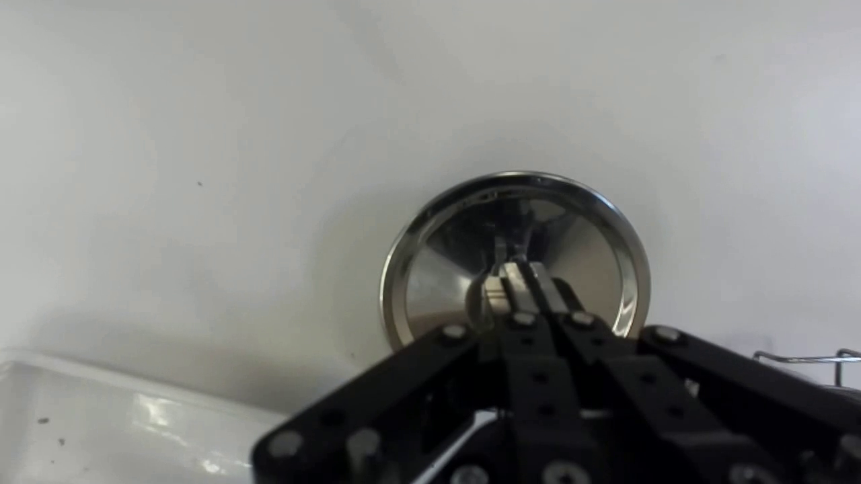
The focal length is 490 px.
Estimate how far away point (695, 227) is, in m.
0.213
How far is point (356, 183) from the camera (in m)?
0.217
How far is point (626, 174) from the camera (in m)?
0.212
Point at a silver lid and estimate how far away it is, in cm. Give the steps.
Location: (515, 216)
Edge pixels: (385, 263), (643, 250)
Apparent size = √((643 − 385)² + (263 − 250)²) = 258 px
Real size ≈ 9.7 cm
Distance from the camera = focal length × real size / apparent size = 490 × 9.7 / 258 = 18.4 cm
